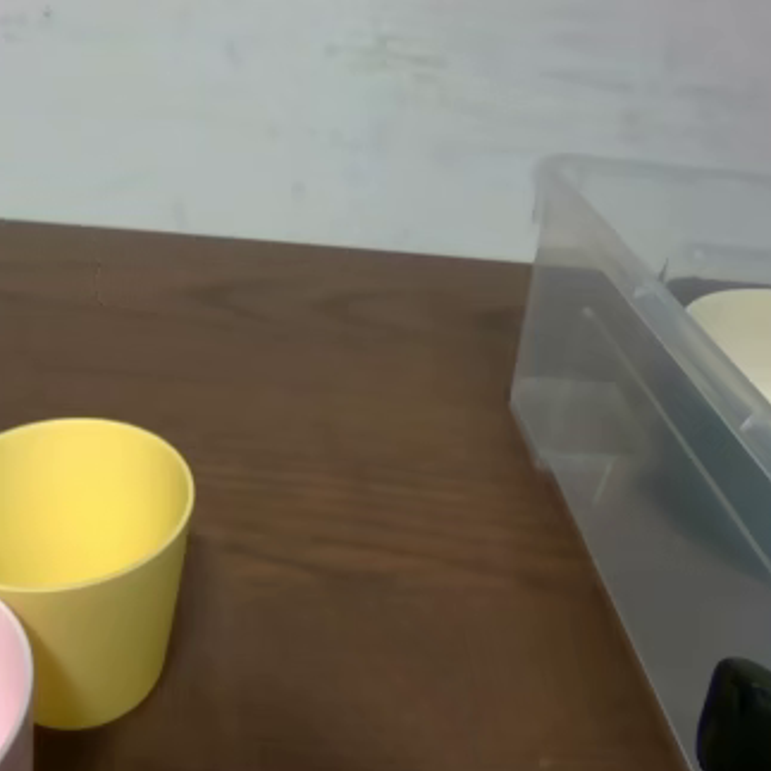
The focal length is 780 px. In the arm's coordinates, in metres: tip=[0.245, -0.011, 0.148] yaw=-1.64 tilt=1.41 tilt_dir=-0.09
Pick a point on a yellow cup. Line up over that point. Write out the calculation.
Yellow cup: at (63, 500)
Spot straight below the gripper: below the picture
Offset right in the picture ≈ -0.077 m
Offset up in the picture ≈ 0.151 m
Picture right, in the arm's axes = (cos(yaw), sin(yaw)) = (cos(-1.64), sin(-1.64)) = (-0.069, -0.998)
Picture up, in the arm's axes = (-sin(yaw), cos(yaw)) = (0.998, -0.069)
Move = offset right · picture right + offset up · picture up = -0.077 · (-0.069, -0.998) + 0.151 · (0.998, -0.069) = (0.156, 0.066) m
Goal = tip + move = (0.245, -0.011) + (0.156, 0.066) = (0.401, 0.055) m
Length of the move = √(0.156² + 0.066²) = 0.169 m
Lined up before the move (within 0.02 m)? 0.169 ≥ 0.02, so no
